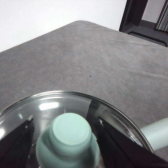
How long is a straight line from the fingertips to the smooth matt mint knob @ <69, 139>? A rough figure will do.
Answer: The smooth matt mint knob @ <69, 139> is 2 centimetres away.
